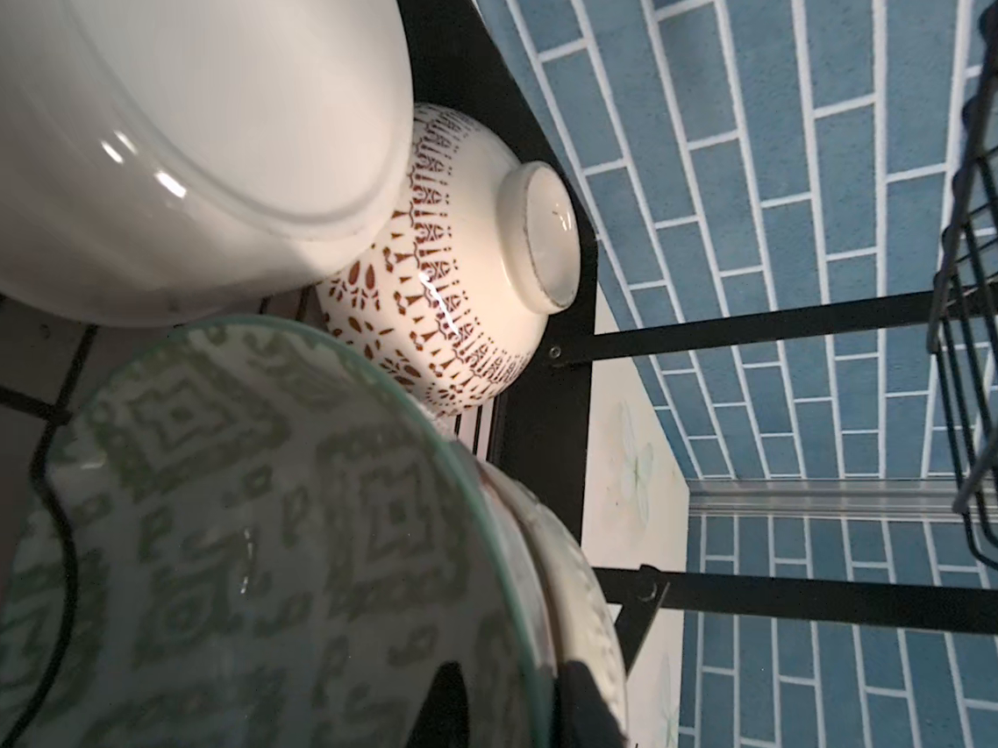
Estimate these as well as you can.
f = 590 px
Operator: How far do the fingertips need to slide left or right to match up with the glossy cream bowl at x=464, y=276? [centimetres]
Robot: 1.0 cm left.
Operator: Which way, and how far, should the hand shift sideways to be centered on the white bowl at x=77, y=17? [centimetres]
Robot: 5.9 cm left.
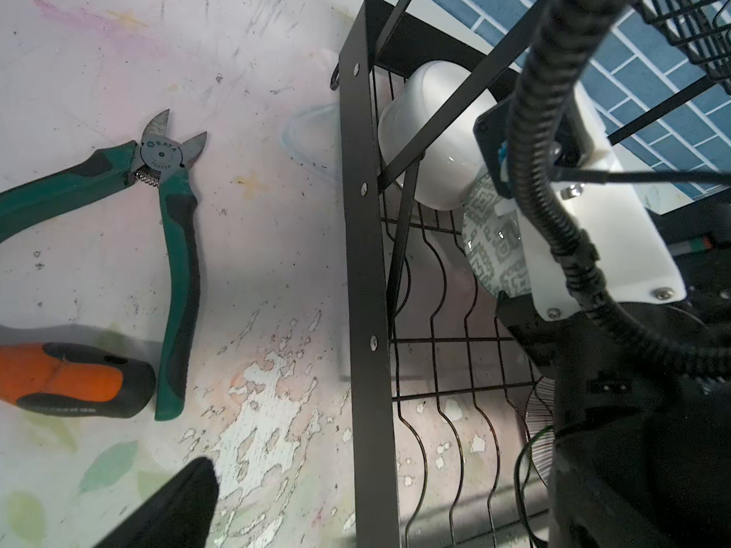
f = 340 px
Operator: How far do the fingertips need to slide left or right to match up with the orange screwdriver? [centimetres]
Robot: 14.2 cm left.
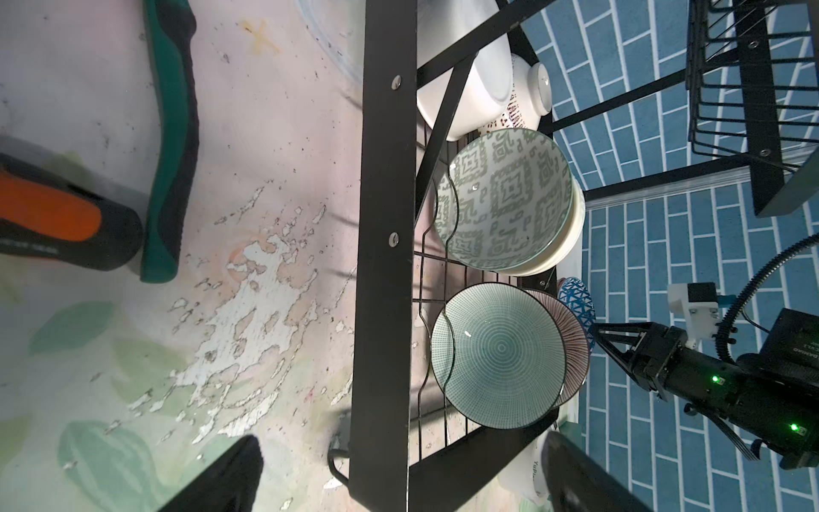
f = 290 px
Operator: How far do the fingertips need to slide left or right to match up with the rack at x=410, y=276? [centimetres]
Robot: 0.9 cm right.
